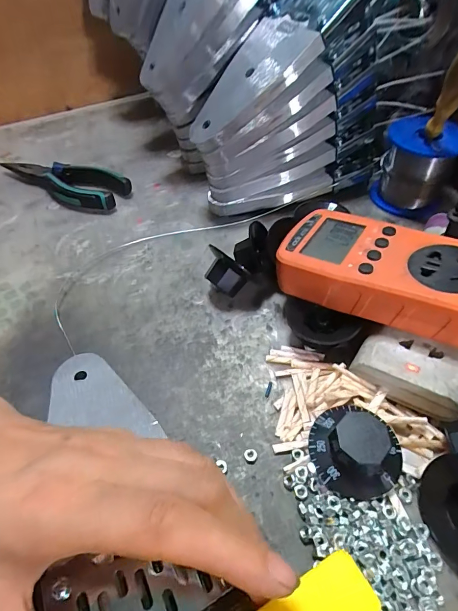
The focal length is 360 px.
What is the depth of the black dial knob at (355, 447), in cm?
19.1
